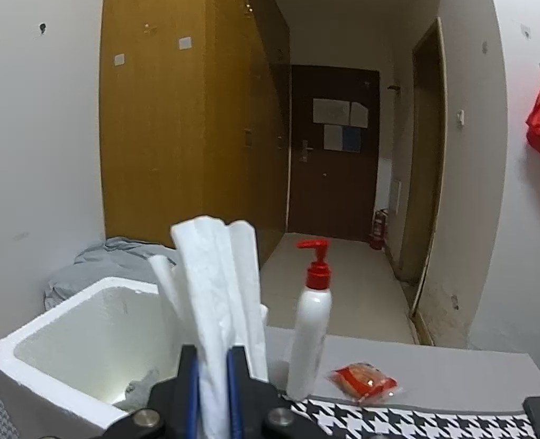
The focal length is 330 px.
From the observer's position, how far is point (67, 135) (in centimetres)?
124.3

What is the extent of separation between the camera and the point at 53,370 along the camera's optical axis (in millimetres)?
210

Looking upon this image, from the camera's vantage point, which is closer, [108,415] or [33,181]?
[108,415]

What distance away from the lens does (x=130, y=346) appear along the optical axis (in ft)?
1.001

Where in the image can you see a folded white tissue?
(219, 292)

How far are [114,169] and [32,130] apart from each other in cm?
50.5

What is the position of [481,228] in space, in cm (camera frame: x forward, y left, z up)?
(124.8, -96.7, 0.3)

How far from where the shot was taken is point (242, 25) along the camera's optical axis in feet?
5.820

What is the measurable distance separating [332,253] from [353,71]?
212.5 cm

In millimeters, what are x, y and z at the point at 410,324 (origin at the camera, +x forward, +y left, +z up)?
(2011, -995, -670)

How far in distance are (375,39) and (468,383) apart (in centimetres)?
392.2

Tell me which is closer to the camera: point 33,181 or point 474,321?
point 33,181

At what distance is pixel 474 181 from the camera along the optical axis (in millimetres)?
1361

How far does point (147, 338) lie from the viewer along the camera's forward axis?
0.298 metres

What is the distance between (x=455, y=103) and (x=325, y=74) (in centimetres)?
225.3

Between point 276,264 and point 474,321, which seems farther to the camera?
point 276,264

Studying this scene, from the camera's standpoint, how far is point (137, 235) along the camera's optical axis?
1.551 meters

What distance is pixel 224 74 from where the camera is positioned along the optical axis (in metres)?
1.545
